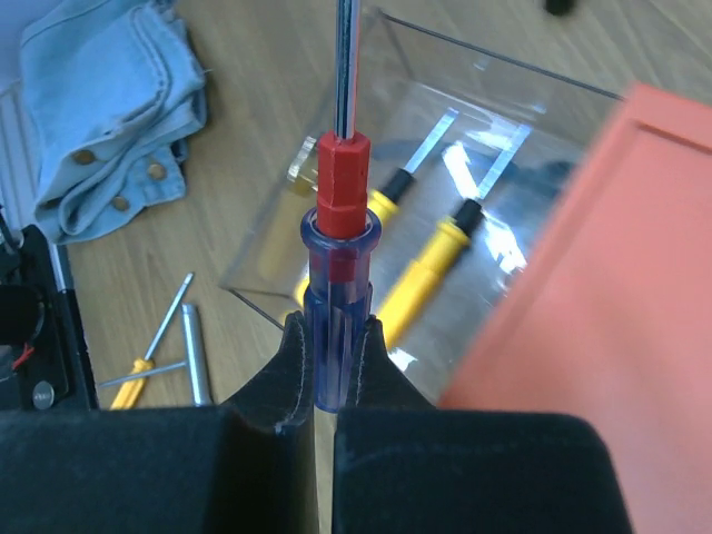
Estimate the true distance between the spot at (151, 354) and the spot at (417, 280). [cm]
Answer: Around 29.6 centimetres.
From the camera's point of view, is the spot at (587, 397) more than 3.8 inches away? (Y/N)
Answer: Y
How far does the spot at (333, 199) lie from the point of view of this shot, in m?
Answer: Close to 0.107 metres.
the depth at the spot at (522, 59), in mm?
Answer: 323 millimetres, roughly.
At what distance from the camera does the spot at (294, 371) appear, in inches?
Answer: Close to 3.8 inches.
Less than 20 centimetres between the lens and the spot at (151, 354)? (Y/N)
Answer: N
